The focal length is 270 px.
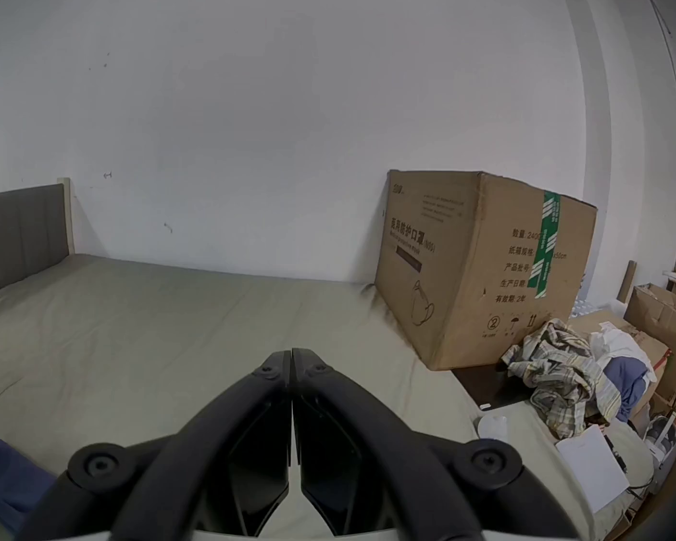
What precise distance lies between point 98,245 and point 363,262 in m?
1.28

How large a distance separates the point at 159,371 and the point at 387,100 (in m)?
1.20

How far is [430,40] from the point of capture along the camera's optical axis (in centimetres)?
88.4

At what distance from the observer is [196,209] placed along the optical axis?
3.298 feet

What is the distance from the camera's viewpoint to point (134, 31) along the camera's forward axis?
648 mm

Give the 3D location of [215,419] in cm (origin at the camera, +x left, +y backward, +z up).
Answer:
(3.1, -6.2, -4.1)

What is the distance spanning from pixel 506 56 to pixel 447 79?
446 mm

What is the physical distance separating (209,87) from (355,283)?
1033mm

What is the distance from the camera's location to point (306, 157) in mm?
1003

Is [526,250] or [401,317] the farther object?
[401,317]

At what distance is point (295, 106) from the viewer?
0.92 meters

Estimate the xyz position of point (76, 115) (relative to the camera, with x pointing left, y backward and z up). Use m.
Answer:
(1.230, -0.726, 0.710)

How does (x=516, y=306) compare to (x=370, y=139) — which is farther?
(x=370, y=139)

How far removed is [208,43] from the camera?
0.76 m

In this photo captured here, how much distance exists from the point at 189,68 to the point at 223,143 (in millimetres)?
382

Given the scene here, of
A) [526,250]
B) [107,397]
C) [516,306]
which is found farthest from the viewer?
[516,306]

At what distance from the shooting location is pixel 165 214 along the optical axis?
98.8cm

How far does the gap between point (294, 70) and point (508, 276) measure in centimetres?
102.8

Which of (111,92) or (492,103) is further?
(492,103)

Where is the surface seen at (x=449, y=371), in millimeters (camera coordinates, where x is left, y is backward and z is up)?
(-300, -670, -272)

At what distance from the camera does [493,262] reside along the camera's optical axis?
1.921ft

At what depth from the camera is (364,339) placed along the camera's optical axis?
0.78m

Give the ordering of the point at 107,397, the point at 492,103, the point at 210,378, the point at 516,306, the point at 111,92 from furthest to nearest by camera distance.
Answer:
the point at 492,103, the point at 111,92, the point at 516,306, the point at 210,378, the point at 107,397
